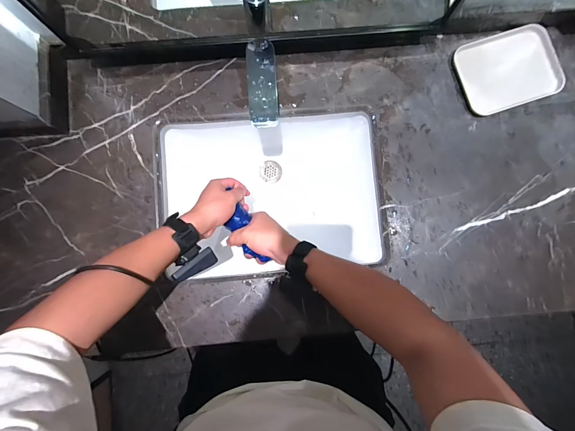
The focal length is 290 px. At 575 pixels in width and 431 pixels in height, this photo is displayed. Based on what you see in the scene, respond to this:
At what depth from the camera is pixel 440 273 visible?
574 millimetres

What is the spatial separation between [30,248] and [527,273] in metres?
0.961

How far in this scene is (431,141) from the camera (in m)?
0.594

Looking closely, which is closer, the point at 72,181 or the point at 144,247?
the point at 144,247

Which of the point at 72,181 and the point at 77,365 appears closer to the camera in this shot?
the point at 77,365

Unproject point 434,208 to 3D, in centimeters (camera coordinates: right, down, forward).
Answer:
(29.3, -1.3, 58.6)

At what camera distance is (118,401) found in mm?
1284

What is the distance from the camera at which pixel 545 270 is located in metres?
0.579

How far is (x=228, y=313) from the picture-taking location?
1.833 ft

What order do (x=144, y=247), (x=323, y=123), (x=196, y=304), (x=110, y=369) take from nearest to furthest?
(x=144, y=247) < (x=196, y=304) < (x=323, y=123) < (x=110, y=369)

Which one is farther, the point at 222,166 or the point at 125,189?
the point at 222,166

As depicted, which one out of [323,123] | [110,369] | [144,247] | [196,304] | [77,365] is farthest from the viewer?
[110,369]

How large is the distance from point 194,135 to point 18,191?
0.359m

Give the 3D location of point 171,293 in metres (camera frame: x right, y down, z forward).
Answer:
(-0.220, 0.147, 0.558)

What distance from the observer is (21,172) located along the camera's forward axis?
0.564m

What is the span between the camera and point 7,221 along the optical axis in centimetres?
56.3

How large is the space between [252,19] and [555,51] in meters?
0.611

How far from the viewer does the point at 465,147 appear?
23.30 inches

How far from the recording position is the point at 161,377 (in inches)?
53.48

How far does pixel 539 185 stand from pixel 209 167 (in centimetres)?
71.9

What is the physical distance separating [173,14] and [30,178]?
0.426m

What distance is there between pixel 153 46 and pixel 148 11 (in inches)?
4.91

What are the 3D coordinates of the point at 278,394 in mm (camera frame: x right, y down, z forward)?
(-13, 246, 403)
